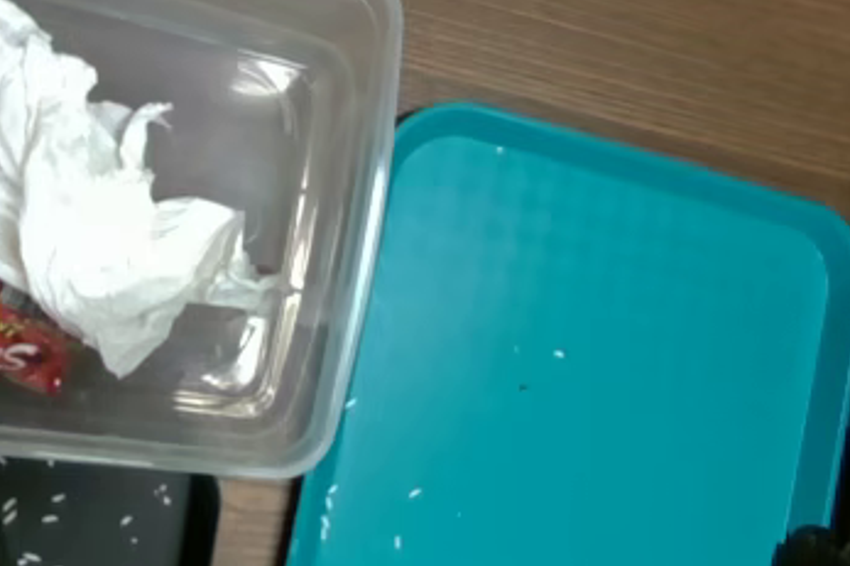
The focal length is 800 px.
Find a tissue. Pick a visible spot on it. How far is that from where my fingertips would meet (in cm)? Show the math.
Where the fingertips would meet: at (391, 559), depth ≈ 9.5 cm
Tissue: at (55, 221), depth ≈ 30.1 cm
Ahead = object depth − fingertip depth = 30.1 − 9.5 = 20.6 cm
Right of the fingertips ≈ -13.0 cm
Down from the fingertips ≈ -5.5 cm
Distance = √(ahead² + right² + down²) = √(20.6² + (-13.0)² + (-5.5)²) = 25.0 cm
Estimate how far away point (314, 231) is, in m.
0.380
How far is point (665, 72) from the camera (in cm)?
43.7
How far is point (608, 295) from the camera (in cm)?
42.2
